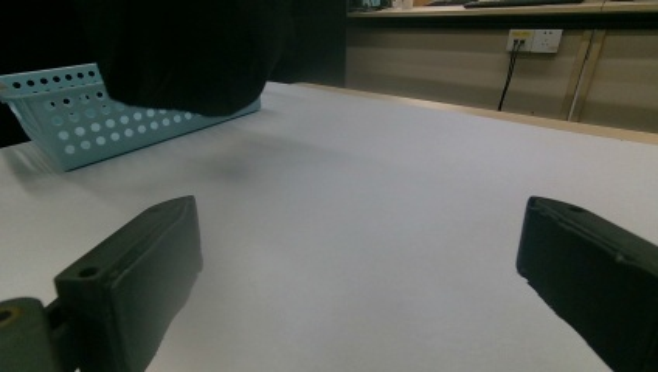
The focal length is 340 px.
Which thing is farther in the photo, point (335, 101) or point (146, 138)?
point (335, 101)

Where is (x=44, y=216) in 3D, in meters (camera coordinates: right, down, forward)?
(-0.245, 0.027, 0.288)

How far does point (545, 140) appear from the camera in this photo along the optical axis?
1.171 ft

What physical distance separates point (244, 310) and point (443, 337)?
0.10m

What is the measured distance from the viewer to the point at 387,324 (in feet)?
0.57

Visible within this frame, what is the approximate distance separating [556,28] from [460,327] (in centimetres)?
139.2

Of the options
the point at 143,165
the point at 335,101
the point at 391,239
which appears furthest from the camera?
the point at 335,101

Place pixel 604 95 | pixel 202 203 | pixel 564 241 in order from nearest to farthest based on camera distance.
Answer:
pixel 564 241 < pixel 202 203 < pixel 604 95

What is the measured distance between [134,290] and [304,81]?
1290 millimetres

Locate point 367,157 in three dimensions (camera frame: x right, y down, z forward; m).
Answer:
(0.040, -0.029, 0.348)

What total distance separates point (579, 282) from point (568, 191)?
24.0 cm

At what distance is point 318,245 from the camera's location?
232 mm

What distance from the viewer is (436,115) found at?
44.8cm

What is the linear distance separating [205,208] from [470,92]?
144.2 cm

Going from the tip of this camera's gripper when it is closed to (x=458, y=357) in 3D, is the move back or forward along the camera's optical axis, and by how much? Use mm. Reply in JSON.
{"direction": "forward", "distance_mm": 43}

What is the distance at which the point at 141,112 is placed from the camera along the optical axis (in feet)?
1.28

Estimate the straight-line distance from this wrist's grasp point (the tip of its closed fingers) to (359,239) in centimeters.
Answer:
12.7

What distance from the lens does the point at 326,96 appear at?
0.56 meters

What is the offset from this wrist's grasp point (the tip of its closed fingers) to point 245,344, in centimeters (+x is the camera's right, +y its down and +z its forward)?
(-5.0, 7.3, 5.6)

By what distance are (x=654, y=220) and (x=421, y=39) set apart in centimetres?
143.3

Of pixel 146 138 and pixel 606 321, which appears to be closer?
pixel 606 321

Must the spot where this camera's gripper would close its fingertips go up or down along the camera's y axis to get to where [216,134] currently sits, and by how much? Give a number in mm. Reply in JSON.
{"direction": "up", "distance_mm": 74}

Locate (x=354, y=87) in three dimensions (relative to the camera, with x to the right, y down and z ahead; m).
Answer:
(0.140, -0.524, 1.802)

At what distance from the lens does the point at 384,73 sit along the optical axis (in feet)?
5.46

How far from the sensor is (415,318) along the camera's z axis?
0.574ft

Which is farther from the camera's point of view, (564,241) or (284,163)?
(284,163)

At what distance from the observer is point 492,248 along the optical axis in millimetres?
217
